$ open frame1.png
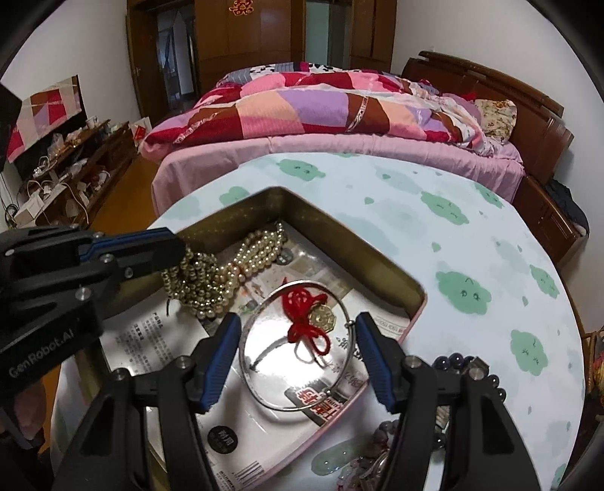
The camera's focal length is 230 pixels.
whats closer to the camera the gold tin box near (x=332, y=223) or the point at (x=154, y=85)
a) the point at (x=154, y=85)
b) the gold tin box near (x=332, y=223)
b
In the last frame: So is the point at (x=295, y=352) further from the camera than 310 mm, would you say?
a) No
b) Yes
a
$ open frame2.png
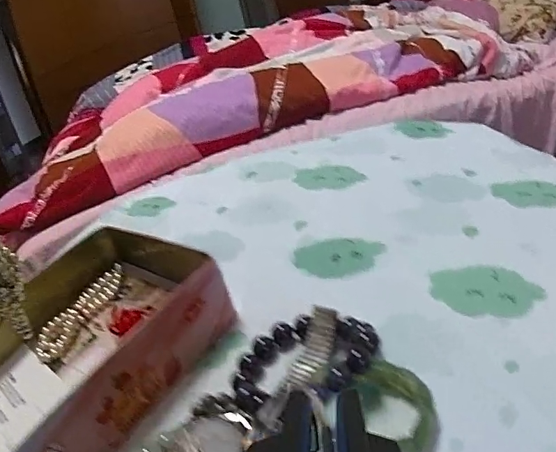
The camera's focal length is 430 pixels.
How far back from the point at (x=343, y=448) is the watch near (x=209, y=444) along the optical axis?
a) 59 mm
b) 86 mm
b
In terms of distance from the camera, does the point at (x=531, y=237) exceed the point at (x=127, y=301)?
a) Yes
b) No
b
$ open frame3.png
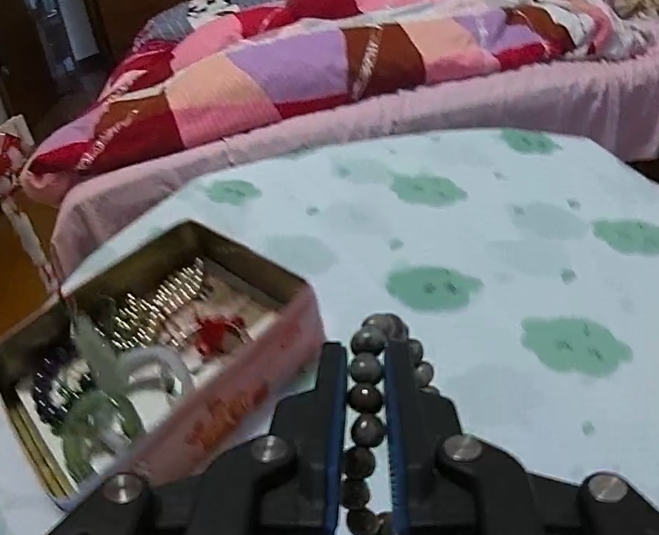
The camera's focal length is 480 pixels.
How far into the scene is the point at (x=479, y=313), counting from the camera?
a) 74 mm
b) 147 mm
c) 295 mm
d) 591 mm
c
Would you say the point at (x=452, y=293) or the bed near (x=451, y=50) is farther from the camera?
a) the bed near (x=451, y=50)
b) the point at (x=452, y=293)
a
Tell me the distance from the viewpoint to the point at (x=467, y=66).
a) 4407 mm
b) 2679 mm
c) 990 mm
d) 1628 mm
c
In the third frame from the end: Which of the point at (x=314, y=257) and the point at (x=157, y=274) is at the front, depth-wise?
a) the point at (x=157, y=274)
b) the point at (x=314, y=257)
a
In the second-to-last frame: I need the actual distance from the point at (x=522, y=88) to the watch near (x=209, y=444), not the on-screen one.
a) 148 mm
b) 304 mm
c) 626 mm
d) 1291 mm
d
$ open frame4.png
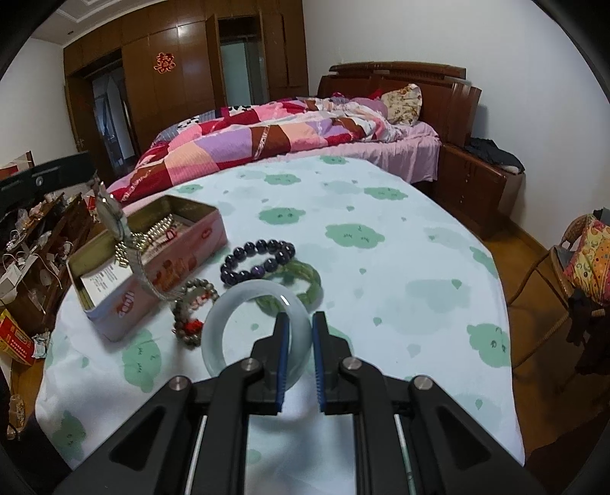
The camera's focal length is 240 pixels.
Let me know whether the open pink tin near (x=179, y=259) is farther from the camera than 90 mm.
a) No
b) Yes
b
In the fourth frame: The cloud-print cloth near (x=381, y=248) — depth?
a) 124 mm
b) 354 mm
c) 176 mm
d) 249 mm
d
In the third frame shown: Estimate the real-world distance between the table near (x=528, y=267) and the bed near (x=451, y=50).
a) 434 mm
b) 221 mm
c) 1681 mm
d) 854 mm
d
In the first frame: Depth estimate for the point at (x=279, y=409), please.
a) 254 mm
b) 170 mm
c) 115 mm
c
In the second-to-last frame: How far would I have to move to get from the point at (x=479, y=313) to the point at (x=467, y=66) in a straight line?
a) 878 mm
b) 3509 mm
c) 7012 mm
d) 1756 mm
a
